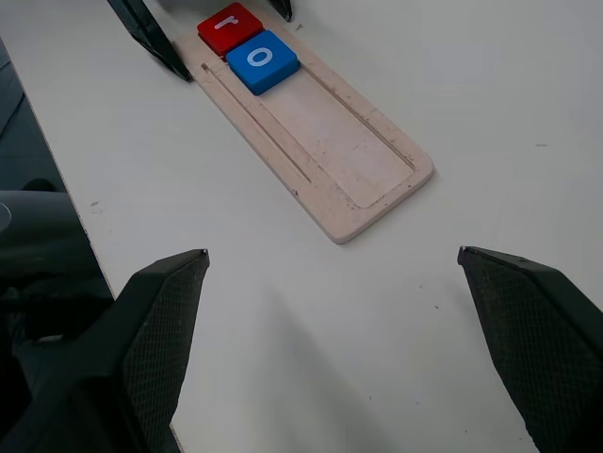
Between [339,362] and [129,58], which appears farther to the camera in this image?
[129,58]

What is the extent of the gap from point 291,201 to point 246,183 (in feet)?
0.090

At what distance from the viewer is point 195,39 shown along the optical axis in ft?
0.807

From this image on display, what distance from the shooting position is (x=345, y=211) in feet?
0.596

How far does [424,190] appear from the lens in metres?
0.182

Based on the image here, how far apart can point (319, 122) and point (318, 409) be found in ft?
0.468

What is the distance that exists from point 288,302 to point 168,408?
0.331 feet

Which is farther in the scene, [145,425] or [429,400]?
[429,400]

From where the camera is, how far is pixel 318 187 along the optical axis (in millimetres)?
189

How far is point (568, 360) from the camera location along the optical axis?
0.205 feet

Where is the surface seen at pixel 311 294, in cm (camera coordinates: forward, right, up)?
(17.0, 0.7, -3.1)

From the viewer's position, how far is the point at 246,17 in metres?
0.238

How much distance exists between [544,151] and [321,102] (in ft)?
0.383

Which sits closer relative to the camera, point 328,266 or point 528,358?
point 528,358

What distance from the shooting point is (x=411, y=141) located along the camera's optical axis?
19.0 centimetres

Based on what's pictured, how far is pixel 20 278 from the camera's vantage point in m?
0.401

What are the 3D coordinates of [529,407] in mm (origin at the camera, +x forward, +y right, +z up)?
(72, 46, -35)

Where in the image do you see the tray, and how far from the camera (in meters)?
(350, 160), 0.193 meters
